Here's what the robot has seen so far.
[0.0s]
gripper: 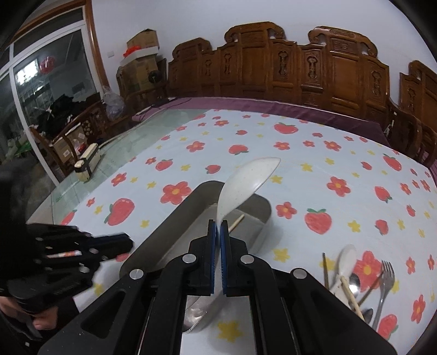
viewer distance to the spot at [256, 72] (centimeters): 107.9
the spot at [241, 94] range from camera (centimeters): 124.3
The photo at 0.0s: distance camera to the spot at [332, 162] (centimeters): 33.8
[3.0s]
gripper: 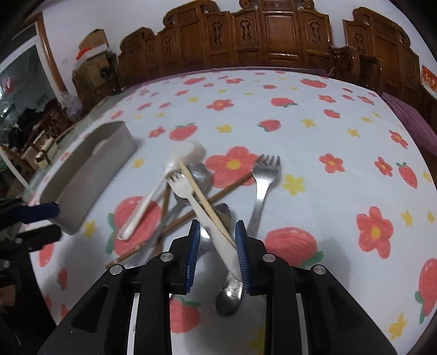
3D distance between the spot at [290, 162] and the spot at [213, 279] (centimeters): 15.0
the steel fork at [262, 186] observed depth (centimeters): 15.9
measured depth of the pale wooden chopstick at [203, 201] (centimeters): 15.0
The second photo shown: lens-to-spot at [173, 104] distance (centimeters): 37.5
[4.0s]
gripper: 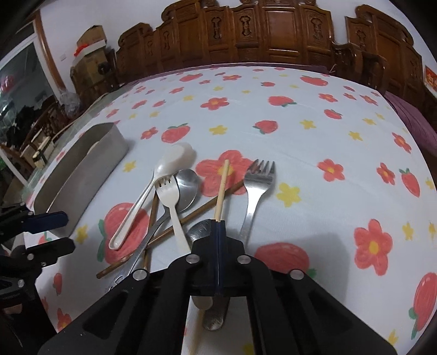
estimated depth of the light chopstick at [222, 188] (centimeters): 15.5
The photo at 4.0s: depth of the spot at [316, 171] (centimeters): 16.4
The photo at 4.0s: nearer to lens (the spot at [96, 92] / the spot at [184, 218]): spot at [184, 218]
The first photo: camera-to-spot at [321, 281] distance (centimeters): 16.8
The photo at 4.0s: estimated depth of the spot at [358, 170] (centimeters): 15.1
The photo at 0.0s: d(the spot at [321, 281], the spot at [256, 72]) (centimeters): 136.7
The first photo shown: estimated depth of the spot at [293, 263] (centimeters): 20.0
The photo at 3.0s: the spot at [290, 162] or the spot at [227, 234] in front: spot at [227, 234]
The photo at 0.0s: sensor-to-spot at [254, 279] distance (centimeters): 6.5
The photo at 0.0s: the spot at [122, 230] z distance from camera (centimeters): 29.0
